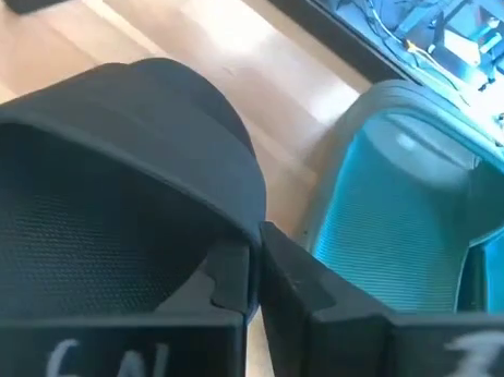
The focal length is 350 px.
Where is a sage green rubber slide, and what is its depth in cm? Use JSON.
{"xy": [410, 206], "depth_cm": 21.9}
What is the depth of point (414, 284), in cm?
18.5
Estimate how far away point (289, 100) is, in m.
0.248
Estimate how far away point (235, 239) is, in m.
0.088
